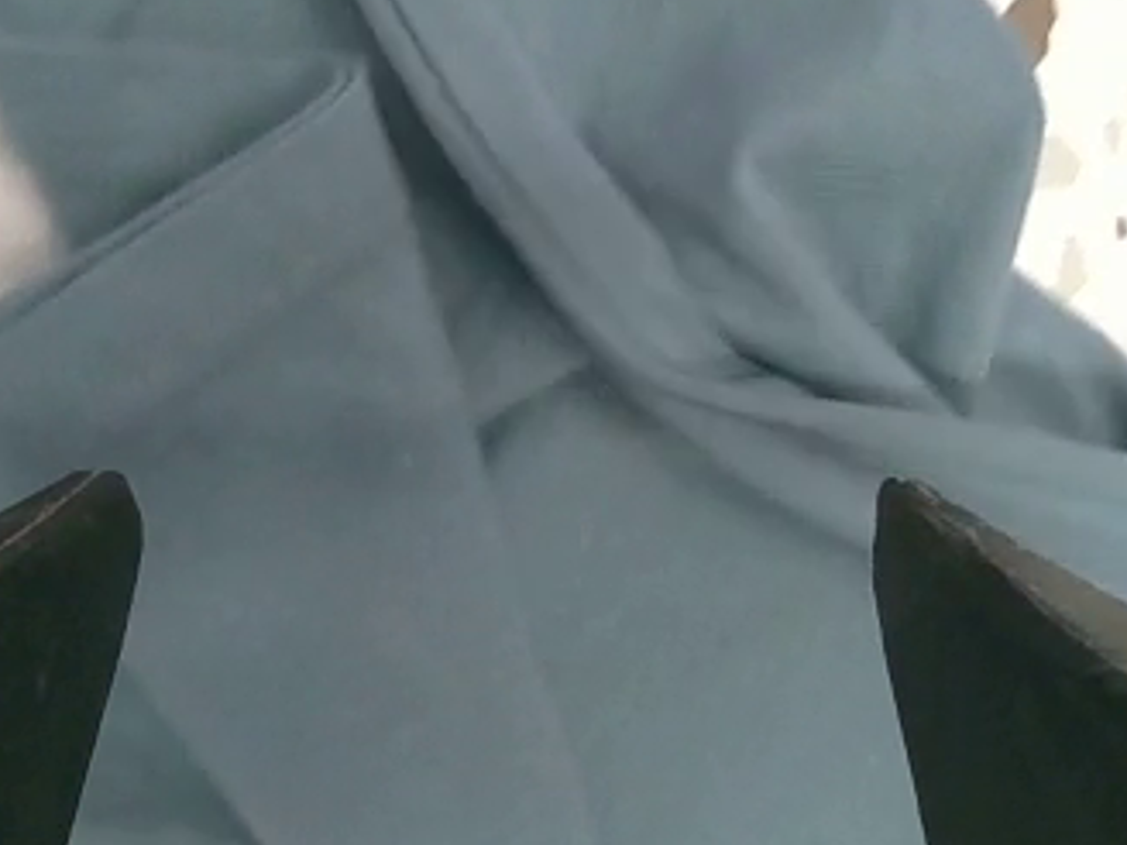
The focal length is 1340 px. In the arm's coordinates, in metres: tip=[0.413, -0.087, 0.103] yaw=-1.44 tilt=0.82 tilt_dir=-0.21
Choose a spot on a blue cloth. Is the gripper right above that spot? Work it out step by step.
Blue cloth: pixel (527, 135)
Spot straight below the gripper: (359, 398)
Gap right in the image ≈ 0.030 m
Gap up in the image ≈ 0.043 m
Image right, in the arm's axes = (cos(yaw), sin(yaw)) = (cos(-1.44), sin(-1.44)) = (0.130, -0.991)
Image up, in the arm's axes = (-sin(yaw), cos(yaw)) = (0.991, 0.130)
Move = gap right * image right + gap up * image up = 0.030 * (0.130, -0.991) + 0.043 * (0.991, 0.130) = (0.047, -0.024) m
New position = tip + move = (0.413, -0.087) + (0.047, -0.024) = (0.460, -0.111) m
Distance to move = sqrt(0.047^2 + (-0.024)^2) = 0.053 m
Lined up (within 0.02 m)? 0.053 >= 0.02, so no
